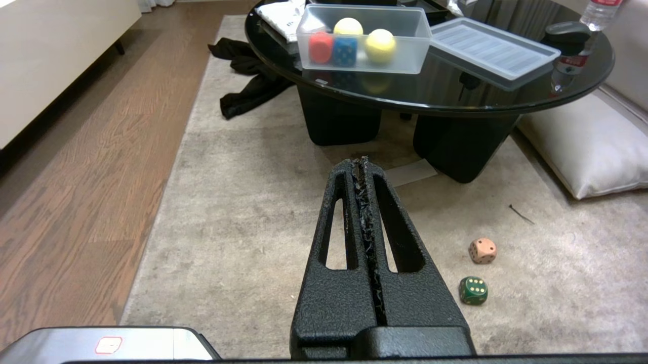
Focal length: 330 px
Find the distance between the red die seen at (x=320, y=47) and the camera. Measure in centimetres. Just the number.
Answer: 63
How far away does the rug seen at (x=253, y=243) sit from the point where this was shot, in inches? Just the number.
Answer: 34
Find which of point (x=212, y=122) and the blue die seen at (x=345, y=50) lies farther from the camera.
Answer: point (x=212, y=122)
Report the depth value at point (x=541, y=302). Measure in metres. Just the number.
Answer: 0.75
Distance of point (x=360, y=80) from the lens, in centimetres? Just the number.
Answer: 64
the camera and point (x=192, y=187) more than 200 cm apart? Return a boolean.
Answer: false
